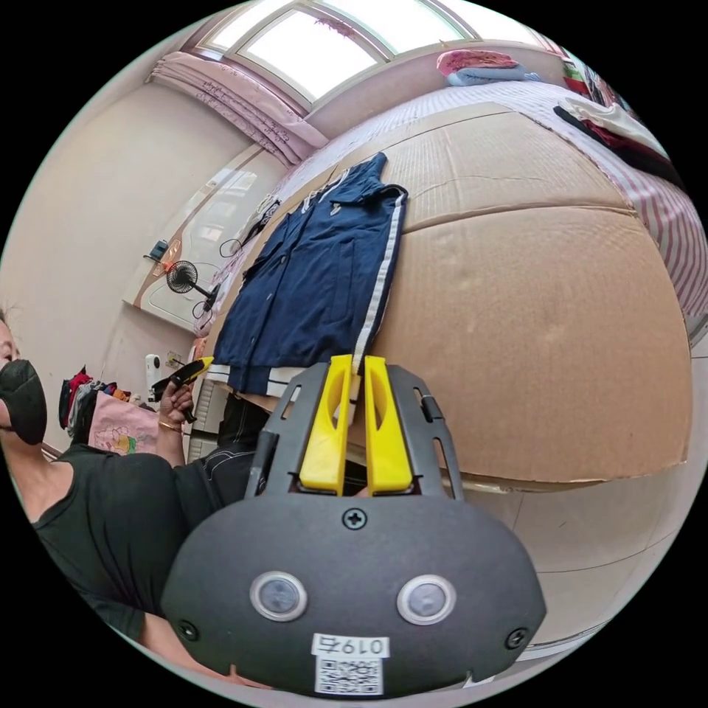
<question>Give me the range from the camera to the spot at (525,328). Round it.</question>
<answer>18 cm</answer>
<question>Which is further off, the spot at (466,482) or the spot at (196,279)?</question>
<answer>The spot at (196,279)</answer>
<question>For my depth test, please say which of the spot at (221,296) and the spot at (507,211) is the farther object.</question>
<answer>The spot at (221,296)</answer>
<question>What's the 3D distance the spot at (221,296) to the spot at (410,270)? Round it.</question>
<answer>141 cm</answer>
<question>How far is the spot at (370,252) from me, looking through this camera? Round it.</question>
<answer>35 cm</answer>
<question>The spot at (410,270) — depth? Round it.</question>
<answer>30 cm</answer>
<question>If I drew a straight line from the spot at (525,328) to the spot at (370,252), how long would it be? Round it.</question>
<answer>28 cm</answer>
<question>Taking depth into account, what's the distance between the spot at (466,482) and the spot at (507,211)? Round it.</question>
<answer>38 cm</answer>
